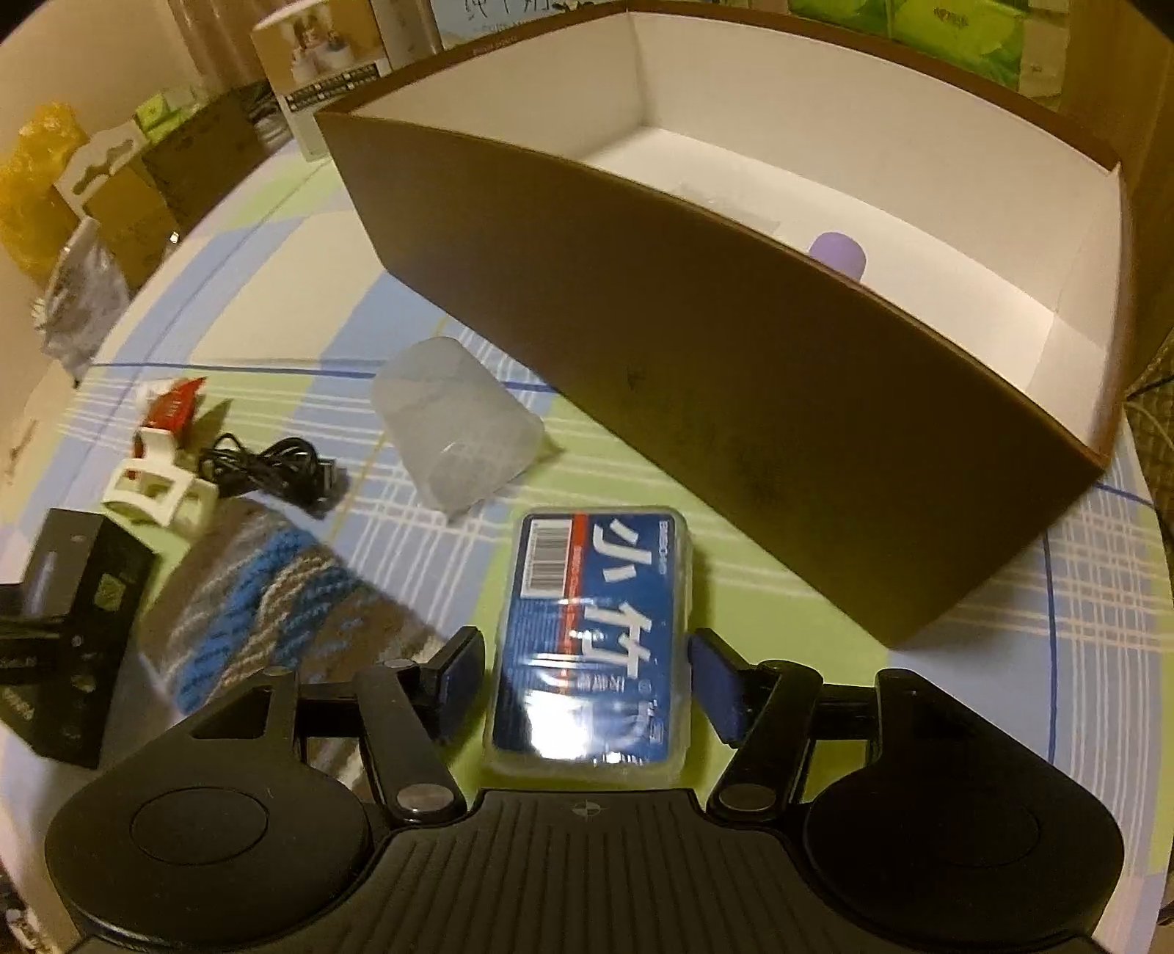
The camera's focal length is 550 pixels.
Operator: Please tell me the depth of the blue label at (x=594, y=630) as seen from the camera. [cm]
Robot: around 12.9 cm
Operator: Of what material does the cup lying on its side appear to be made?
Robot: The cup appears to be made of translucent plastic.
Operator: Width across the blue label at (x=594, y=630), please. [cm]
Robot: around 4.1 cm
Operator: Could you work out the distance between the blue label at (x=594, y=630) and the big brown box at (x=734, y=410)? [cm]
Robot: around 6.9 cm
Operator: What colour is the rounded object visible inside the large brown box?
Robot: Purple
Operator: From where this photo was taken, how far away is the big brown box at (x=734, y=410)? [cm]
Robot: around 14.3 cm
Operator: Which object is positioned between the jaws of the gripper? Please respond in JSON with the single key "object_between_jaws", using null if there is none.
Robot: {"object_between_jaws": "small rectangular case with a blue label"}
